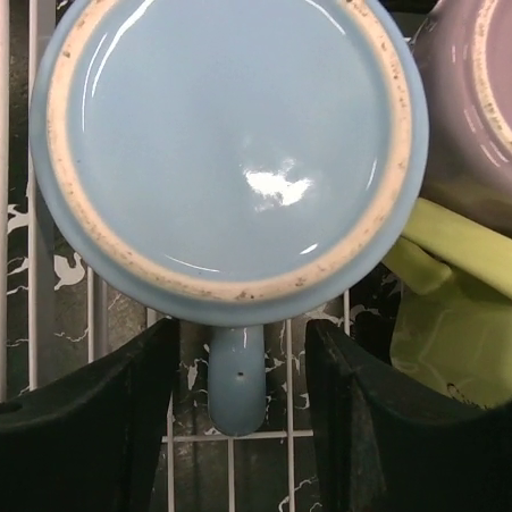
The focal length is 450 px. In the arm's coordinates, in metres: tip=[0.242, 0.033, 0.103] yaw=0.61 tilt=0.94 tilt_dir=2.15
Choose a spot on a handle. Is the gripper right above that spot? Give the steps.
Handle: pixel (237, 388)
Going straight down, the gripper lands at: (241, 326)
Error right in the image ≈ -0.001 m
Error up in the image ≈ -0.016 m
Image right, in the arm's axes = (cos(yaw), sin(yaw)) = (cos(0.61), sin(0.61)) = (0.820, 0.573)
Image up, in the arm's axes = (-sin(yaw), cos(yaw)) = (-0.573, 0.820)
Move = error right × image right + error up × image up = -0.001 × (0.820, 0.573) + (-0.016) × (-0.573, 0.820) = (0.008, -0.014) m
Target = tip + move = (0.242, 0.033) + (0.008, -0.014) = (0.250, 0.019) m
Length of the move = √(0.008² + (-0.014)²) = 0.016 m
Lined up (within 0.02 m)? 0.016 < 0.02, so yes
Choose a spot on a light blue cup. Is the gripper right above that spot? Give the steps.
Light blue cup: pixel (231, 147)
Going straight down, the gripper lands at: (241, 326)
Error right in the image ≈ -0.003 m
Error up in the image ≈ 0.046 m
Image right, in the arm's axes = (cos(yaw), sin(yaw)) = (cos(0.61), sin(0.61)) = (0.820, 0.573)
Image up, in the arm's axes = (-sin(yaw), cos(yaw)) = (-0.573, 0.820)
Move = error right × image right + error up × image up = -0.003 × (0.820, 0.573) + 0.046 × (-0.573, 0.820) = (-0.029, 0.036) m
Target = tip + move = (0.242, 0.033) + (-0.029, 0.036) = (0.213, 0.069) m
Length of the move = √((-0.029)² + 0.036²) = 0.046 m
Lined up (within 0.02 m)? 0.046 ≥ 0.02, so no
